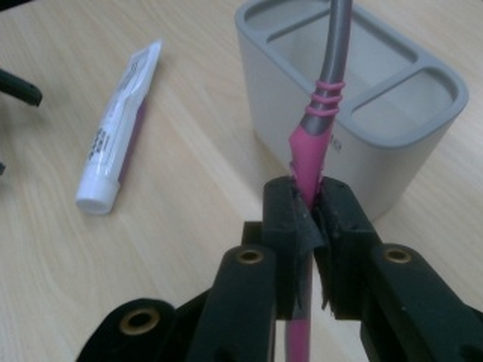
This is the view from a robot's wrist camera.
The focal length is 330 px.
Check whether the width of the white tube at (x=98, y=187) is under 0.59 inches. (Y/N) N
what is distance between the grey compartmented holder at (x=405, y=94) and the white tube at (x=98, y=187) Straight line: 230 millimeters.
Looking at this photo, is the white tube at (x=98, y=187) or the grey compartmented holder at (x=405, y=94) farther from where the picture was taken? I think the white tube.
